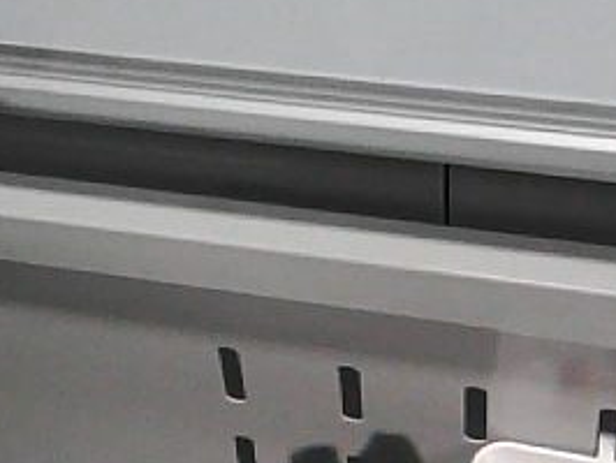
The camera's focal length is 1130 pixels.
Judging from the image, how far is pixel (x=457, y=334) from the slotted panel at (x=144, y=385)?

0.116 m

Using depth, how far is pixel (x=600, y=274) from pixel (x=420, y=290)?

0.050 m

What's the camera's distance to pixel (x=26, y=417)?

0.421 m

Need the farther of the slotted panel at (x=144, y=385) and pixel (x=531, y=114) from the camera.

the slotted panel at (x=144, y=385)

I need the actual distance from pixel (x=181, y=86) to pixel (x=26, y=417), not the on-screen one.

0.175 m

